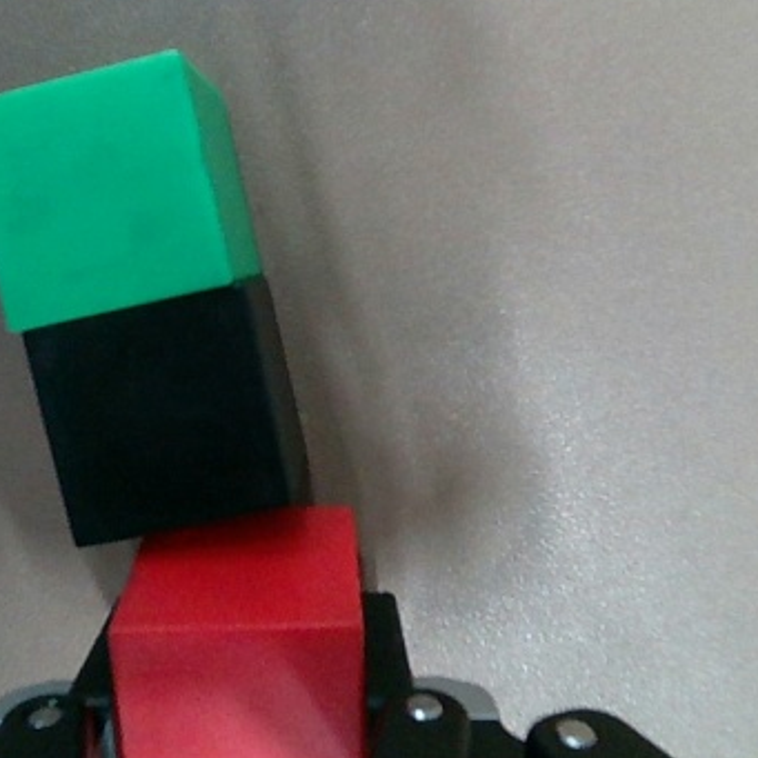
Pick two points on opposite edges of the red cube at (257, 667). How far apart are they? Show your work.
Actual span ≈ 3.4 cm
Endpoints: (114, 670), (363, 665)
Apparent span = √((363 − 114)² + (670 − 665)²) = 249 px
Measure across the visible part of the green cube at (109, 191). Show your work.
Actual span ≈ 3.4 cm
Endpoints: (81, 74), (137, 303)
Apparent span = √((137 − 81)² + (303 − 74)²) = 236 px
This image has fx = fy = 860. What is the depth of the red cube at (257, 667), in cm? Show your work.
Depth = focal length × actual span / apparent span = 860 × 3.4 / 249 = 11.7 cm
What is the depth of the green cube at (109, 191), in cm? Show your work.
Depth = focal length × actual span / apparent span = 860 × 3.4 / 236 = 12.4 cm
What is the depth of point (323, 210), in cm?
15.9
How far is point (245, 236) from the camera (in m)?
0.146
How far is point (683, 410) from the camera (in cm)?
15.9
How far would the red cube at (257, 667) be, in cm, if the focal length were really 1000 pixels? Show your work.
Depth = focal length × actual span / apparent span = 1000 × 3.4 / 249 = 13.7 cm
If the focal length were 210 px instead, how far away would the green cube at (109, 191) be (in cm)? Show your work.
Depth = focal length × actual span / apparent span = 210 × 3.4 / 236 = 3.0 cm
